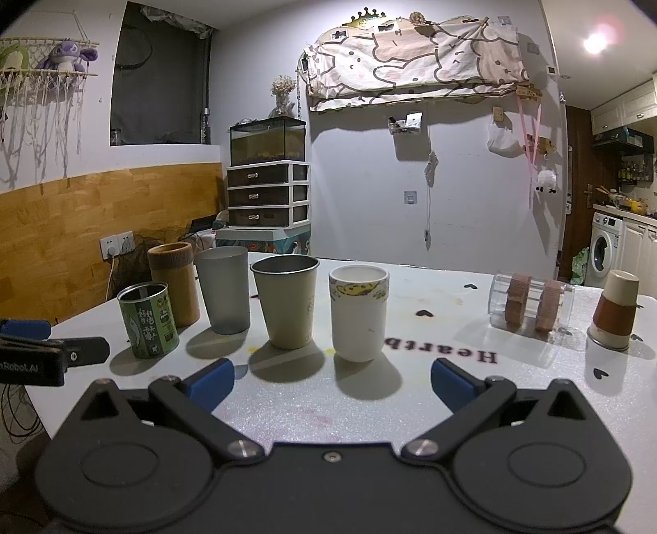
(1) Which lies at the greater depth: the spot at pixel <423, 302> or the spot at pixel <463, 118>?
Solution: spot at pixel <463, 118>
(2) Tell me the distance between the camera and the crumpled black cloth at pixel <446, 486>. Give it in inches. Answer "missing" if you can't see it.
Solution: missing
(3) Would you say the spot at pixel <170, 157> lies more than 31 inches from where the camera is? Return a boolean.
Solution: true
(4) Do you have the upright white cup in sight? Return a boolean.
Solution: true
